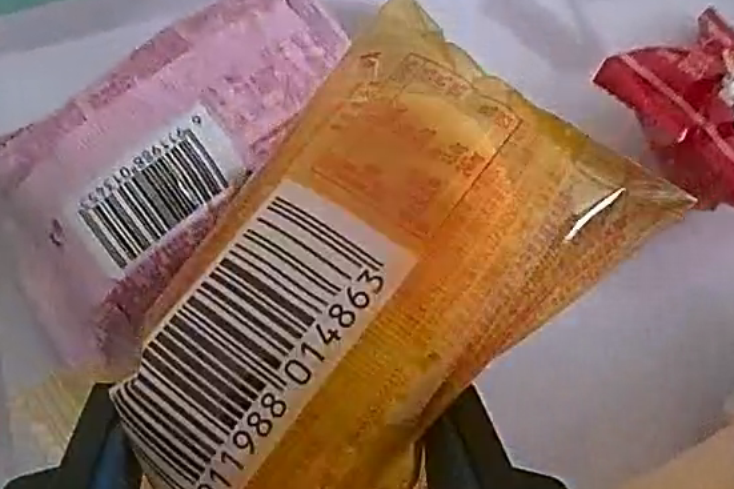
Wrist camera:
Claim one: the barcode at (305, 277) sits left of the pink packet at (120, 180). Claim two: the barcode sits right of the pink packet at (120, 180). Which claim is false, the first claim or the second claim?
the first claim
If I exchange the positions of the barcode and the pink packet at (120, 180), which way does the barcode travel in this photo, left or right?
left
